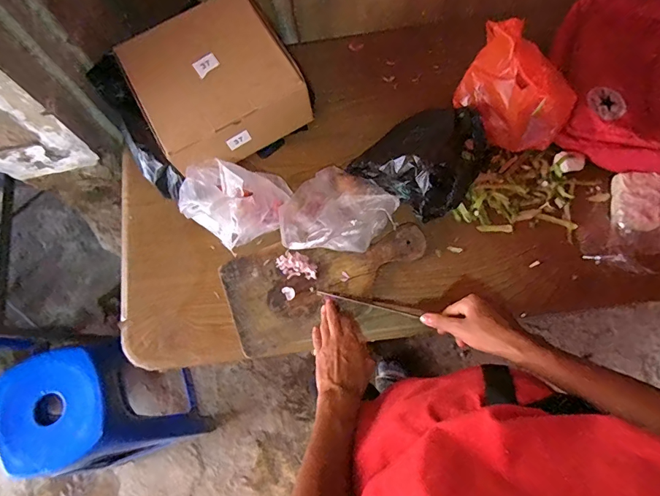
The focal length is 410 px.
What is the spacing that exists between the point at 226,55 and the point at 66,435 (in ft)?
2.81

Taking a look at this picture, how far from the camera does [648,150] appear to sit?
695mm

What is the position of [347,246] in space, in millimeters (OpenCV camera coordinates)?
(28, -2, 651)

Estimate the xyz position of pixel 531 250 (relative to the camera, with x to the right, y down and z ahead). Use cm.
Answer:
(35.2, 0.5, 71.8)

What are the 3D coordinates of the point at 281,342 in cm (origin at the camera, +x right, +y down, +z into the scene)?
(-8.0, 15.6, 68.2)

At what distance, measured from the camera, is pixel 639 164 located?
0.71 meters

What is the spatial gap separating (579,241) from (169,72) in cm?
76.4

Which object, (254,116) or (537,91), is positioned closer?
(537,91)

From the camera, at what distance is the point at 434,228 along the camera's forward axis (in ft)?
2.35

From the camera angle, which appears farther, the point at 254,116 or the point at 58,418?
the point at 58,418

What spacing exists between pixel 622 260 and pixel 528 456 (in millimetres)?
502

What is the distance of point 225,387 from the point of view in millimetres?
1366

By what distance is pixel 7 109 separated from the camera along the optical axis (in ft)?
2.09

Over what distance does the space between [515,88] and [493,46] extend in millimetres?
87

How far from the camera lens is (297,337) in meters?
0.68

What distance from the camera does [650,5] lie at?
0.73m

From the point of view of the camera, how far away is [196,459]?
51.65 inches

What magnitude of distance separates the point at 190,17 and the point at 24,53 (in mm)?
270

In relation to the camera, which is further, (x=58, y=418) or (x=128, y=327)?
(x=58, y=418)

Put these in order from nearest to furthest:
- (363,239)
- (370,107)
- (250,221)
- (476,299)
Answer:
1. (476,299)
2. (363,239)
3. (250,221)
4. (370,107)

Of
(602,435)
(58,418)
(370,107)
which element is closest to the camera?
(602,435)

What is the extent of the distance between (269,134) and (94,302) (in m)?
1.08

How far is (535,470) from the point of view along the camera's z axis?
304mm
